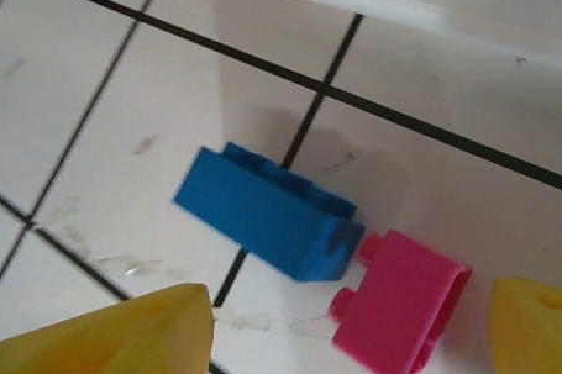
The vertical component of the magenta pink lego at pixel x=393, y=320's offset from the gripper axis, in the wrist image, is 1.9 cm down.
Relative to the gripper, the blue lego at pixel x=281, y=217 is on the left.
To line the gripper up with the magenta pink lego at pixel x=393, y=320, it needs to move 1.1 cm right.
